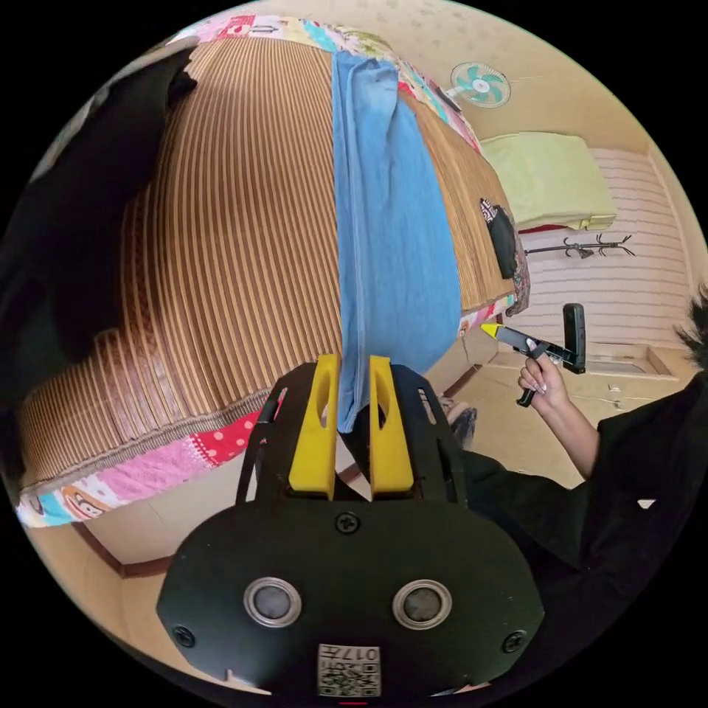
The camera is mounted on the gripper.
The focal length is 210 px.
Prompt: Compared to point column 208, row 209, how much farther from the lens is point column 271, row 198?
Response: Along the optical axis, point column 271, row 198 is offset behind point column 208, row 209 by 36 mm.

